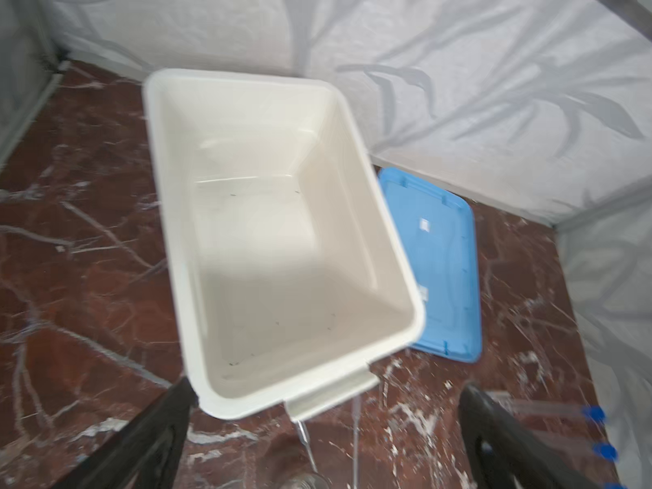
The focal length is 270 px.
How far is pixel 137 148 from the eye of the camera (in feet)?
1.39

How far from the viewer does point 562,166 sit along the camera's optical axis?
624mm

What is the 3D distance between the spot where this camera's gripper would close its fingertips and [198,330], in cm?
16.0

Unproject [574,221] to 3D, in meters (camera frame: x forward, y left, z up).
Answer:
(0.760, -0.681, 0.058)

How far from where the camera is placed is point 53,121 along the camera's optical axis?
39.3cm

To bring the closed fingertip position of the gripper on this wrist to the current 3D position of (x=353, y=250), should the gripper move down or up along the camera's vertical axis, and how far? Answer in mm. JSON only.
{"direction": "up", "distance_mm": 43}

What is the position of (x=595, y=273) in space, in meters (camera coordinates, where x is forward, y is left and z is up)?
(0.713, -0.693, -0.070)

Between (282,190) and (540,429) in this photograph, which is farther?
(540,429)

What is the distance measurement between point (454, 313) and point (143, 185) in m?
0.58

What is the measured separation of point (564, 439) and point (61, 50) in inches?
43.65

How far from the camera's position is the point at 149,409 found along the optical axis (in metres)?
0.08

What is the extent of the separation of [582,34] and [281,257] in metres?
0.54

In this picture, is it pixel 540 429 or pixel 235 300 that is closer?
pixel 235 300

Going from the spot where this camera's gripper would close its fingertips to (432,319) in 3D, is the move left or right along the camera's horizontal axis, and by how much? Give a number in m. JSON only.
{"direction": "right", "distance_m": 0.197}

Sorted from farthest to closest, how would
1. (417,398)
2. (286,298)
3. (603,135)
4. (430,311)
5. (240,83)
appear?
(603,135) > (430,311) > (417,398) > (286,298) > (240,83)

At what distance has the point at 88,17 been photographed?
0.42 m

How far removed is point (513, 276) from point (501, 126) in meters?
0.32

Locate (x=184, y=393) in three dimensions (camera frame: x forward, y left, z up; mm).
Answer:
(93, 48, -47)

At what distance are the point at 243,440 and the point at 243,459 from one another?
19mm

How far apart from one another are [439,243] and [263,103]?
0.43 meters

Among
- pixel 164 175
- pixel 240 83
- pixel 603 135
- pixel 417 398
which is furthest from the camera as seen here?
pixel 603 135

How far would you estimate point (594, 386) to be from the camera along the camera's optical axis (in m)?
0.67

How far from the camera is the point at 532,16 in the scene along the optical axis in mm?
385

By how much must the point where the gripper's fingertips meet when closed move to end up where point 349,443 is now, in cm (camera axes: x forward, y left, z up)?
(29.8, -3.4, -21.5)

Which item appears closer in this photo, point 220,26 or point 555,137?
point 220,26

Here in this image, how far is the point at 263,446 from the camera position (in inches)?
13.94

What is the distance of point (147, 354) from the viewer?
34.1 centimetres
